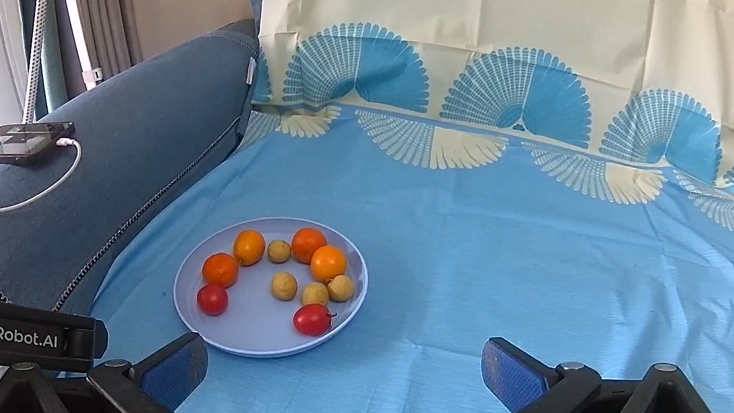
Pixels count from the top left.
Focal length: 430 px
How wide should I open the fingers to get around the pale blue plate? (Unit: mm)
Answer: 195
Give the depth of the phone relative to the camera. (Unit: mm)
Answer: 359
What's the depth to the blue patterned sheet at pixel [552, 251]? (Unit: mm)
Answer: 472
